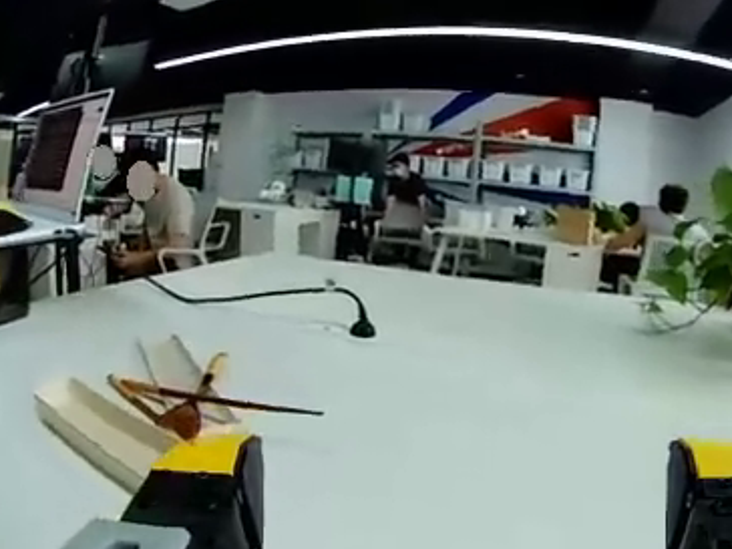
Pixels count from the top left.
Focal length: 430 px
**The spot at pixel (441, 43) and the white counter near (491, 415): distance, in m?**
Close to 4.79 m.

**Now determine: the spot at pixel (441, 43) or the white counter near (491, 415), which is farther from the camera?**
The spot at pixel (441, 43) is farther.

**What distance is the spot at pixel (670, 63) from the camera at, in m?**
3.24 m from the camera.

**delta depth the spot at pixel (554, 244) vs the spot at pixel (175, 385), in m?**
Approximately 2.21 m.

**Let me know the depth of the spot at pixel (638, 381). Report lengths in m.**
Looks like 0.45 m.

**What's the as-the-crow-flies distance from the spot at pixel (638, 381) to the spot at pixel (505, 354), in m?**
Looks like 0.19 m.

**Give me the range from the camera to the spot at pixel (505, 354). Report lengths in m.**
0.55 m, roughly.

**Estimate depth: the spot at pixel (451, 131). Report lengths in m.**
4.97 m or so.

